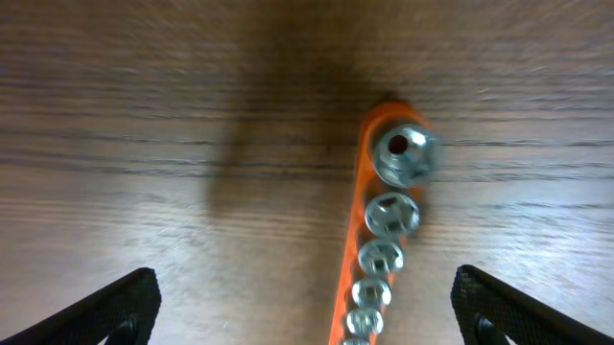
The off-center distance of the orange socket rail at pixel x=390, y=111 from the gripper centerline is 2.4 centimetres right.
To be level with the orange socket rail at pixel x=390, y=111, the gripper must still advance 1.4 centimetres.
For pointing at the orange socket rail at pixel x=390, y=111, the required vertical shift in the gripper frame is up.
